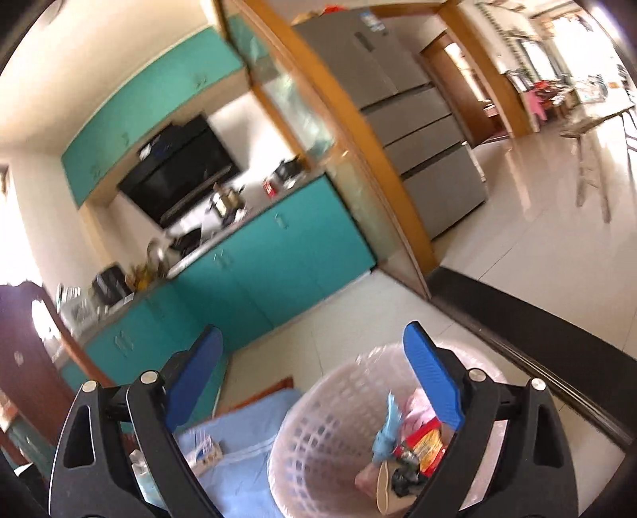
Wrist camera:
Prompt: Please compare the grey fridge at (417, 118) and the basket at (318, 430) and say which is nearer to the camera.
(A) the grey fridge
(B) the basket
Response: B

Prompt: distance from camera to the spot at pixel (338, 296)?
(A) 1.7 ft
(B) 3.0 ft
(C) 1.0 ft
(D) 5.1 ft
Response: D

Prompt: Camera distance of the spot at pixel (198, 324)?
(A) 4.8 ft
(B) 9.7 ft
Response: A

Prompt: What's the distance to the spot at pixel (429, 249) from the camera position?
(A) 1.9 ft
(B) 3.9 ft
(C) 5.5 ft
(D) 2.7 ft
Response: B

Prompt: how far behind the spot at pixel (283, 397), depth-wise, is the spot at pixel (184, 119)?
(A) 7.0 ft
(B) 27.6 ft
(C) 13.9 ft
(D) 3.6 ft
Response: D

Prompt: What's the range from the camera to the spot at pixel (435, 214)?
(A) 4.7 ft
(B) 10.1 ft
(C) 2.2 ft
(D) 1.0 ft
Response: A

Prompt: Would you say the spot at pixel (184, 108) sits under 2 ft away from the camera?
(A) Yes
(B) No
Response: B

